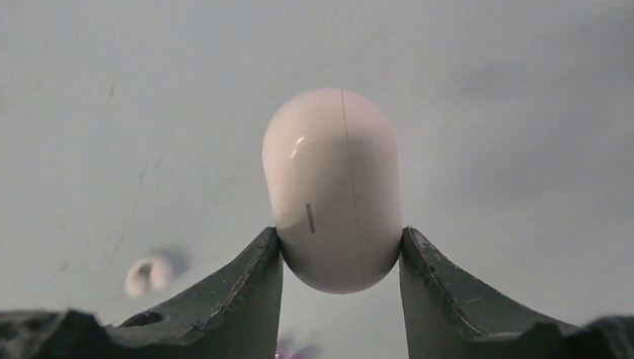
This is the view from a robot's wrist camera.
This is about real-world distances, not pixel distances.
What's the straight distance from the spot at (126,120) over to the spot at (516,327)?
256 mm
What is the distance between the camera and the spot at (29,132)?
254 mm
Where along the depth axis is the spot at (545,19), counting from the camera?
362 mm
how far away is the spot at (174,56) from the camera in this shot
273 mm
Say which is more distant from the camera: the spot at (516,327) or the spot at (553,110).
the spot at (553,110)
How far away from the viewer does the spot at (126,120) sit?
269 mm
